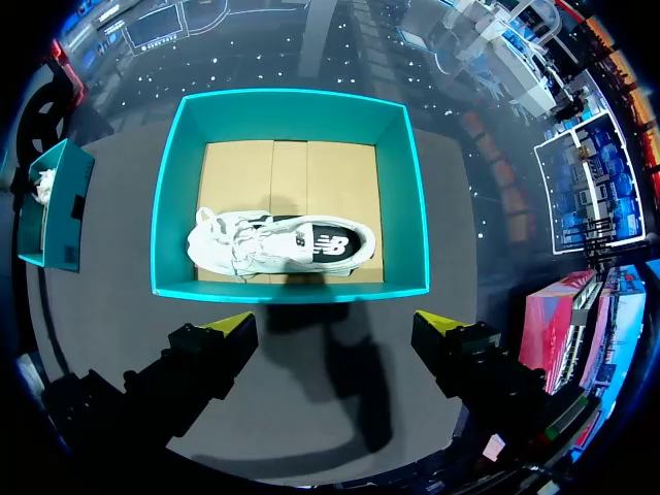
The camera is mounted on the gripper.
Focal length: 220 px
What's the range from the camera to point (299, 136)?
About 0.387 m.

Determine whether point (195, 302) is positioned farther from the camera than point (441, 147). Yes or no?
No

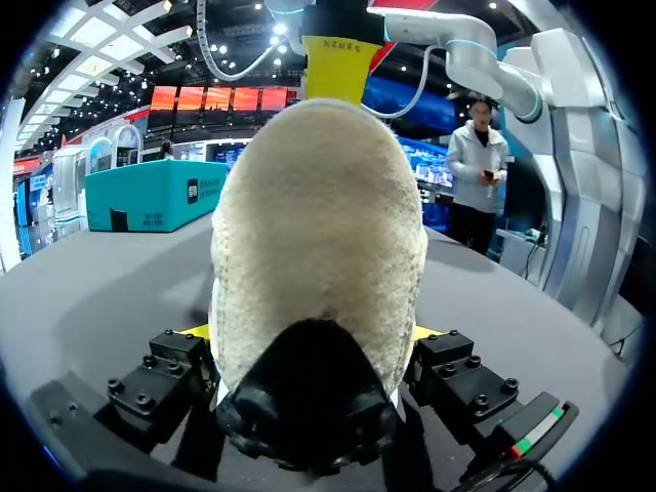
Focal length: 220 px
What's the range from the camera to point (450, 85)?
About 2.740 m.

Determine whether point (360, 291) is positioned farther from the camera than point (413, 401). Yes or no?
No

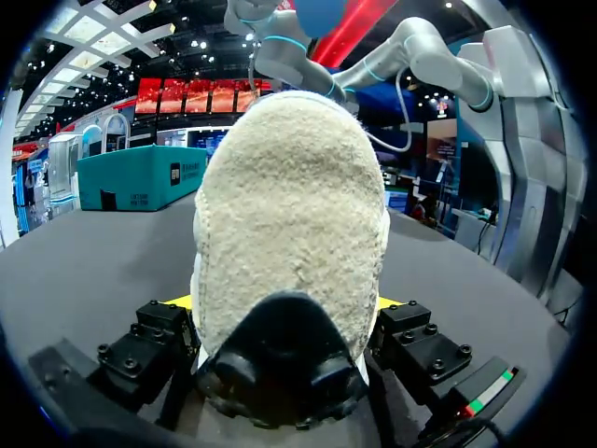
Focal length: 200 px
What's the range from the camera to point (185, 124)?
About 4.350 m.

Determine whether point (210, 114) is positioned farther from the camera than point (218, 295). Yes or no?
Yes

